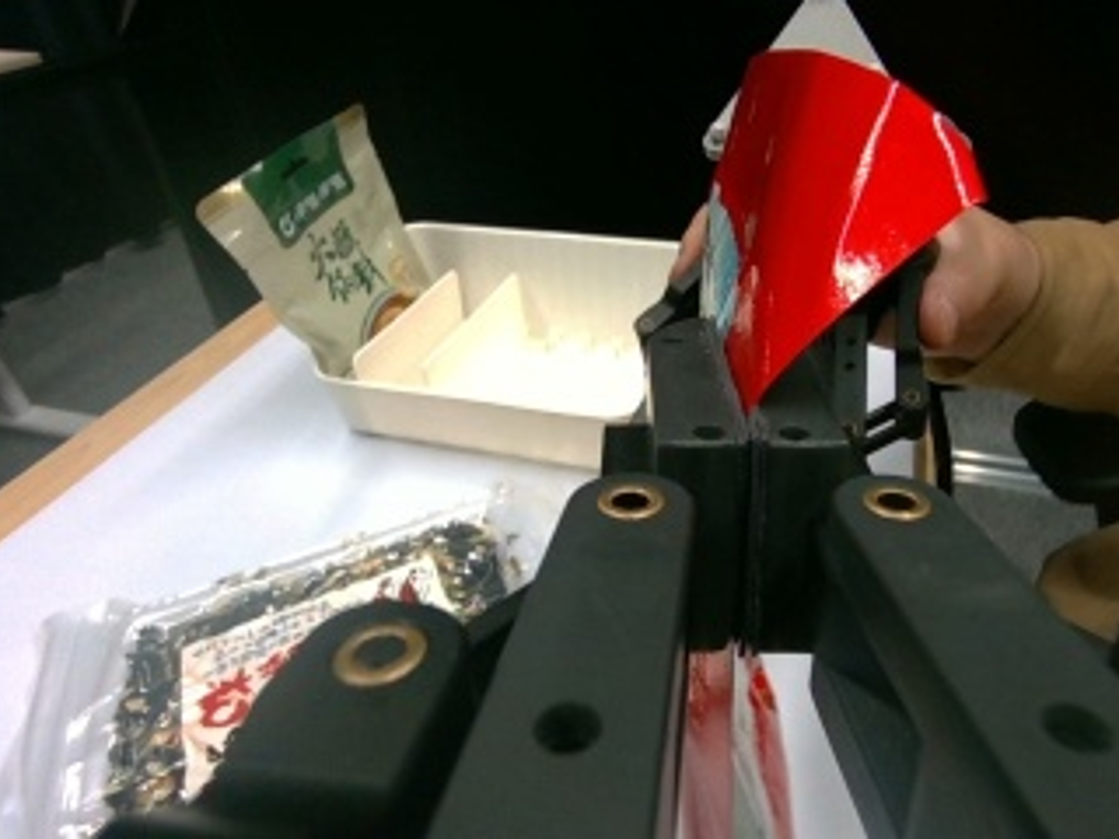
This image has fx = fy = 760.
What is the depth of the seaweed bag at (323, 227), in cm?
45.5
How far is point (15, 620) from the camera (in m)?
0.389
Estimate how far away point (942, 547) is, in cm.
7.2
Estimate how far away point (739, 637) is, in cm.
9.4
